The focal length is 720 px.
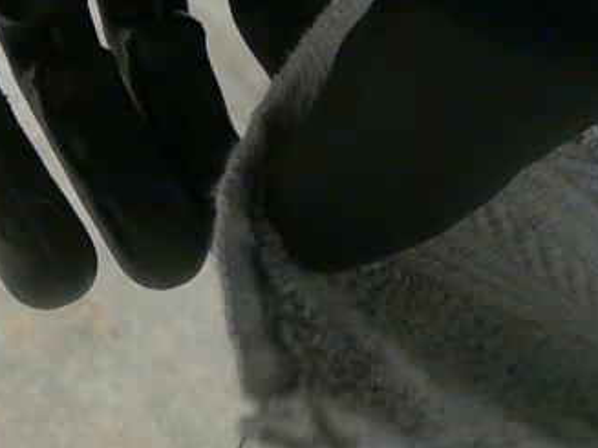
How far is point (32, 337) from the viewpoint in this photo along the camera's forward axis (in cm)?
63.7

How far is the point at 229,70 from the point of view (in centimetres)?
71.9

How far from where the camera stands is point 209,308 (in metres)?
0.68

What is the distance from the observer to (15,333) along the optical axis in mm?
635

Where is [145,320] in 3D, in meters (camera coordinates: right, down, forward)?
(-0.145, 0.091, 0.663)

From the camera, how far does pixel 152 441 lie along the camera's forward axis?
0.65 metres

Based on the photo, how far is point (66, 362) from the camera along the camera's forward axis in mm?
641

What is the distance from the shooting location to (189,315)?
0.67 metres

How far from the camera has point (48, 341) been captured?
2.101 feet

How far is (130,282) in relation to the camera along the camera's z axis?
66.5cm

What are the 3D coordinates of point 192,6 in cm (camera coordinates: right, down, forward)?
(-10.5, -21.3, 72.2)
